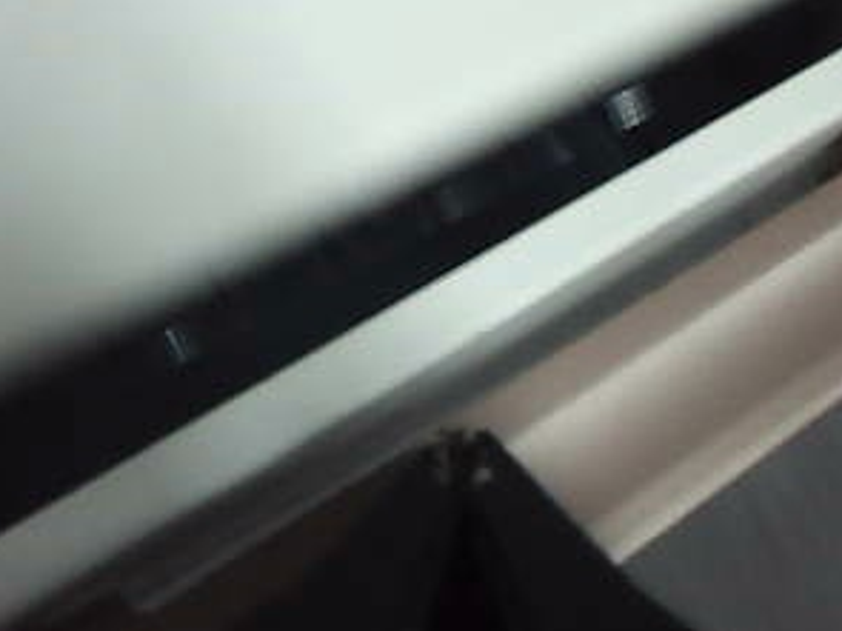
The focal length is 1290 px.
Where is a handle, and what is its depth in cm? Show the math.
Position in the image: (640, 395)
Edges: (707, 260), (818, 413)
Size in pixels = √((818 − 707)² + (413 − 260)²) = 189 px
Physical size ≈ 2.0 cm
Distance = focal length × physical size / size in pixels = 1290 × 2.0 / 189 = 13.7 cm
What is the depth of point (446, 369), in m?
0.13
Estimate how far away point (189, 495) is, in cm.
11.7
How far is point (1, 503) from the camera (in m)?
0.12
